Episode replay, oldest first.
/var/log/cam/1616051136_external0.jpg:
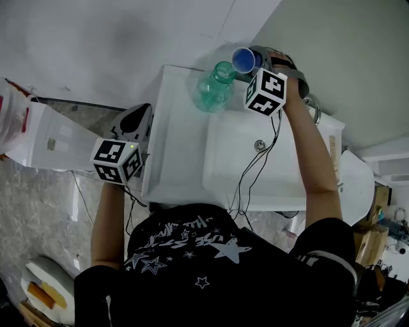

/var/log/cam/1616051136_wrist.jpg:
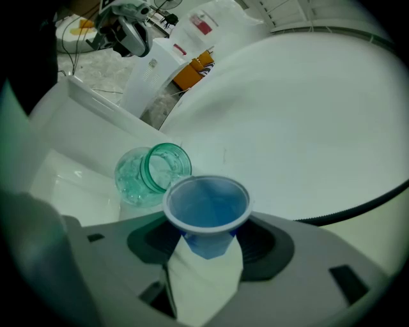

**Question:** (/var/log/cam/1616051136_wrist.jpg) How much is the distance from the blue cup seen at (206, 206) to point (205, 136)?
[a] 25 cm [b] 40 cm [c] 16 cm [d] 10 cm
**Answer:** [a]

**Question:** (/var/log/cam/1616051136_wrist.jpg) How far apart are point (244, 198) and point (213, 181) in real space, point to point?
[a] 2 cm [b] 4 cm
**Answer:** [b]

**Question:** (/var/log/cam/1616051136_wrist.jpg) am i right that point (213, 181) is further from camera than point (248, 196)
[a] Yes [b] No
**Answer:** [a]

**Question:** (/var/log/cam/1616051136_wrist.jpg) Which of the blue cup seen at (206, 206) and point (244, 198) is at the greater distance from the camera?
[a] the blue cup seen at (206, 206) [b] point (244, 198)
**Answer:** [a]

